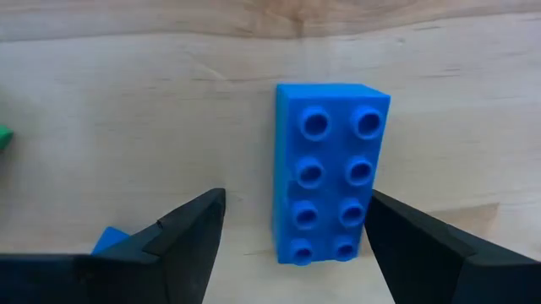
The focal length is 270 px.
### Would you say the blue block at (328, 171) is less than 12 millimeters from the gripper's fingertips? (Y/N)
N

